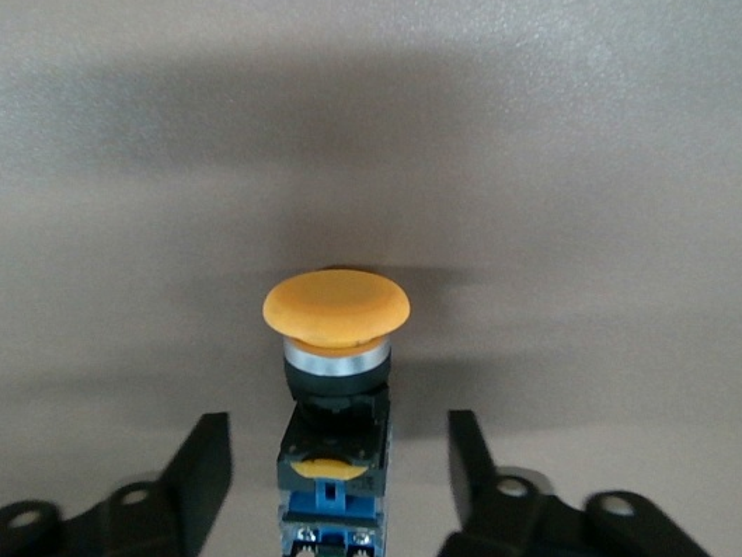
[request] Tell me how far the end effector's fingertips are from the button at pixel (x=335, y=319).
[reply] I'd put it at 45 mm.
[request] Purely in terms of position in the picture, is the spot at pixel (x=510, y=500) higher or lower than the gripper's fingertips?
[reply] In the picture, the spot at pixel (x=510, y=500) appears lower than the gripper's fingertips.
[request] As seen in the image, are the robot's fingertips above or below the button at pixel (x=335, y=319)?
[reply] In the image, the robot's fingertips are below the button at pixel (x=335, y=319).
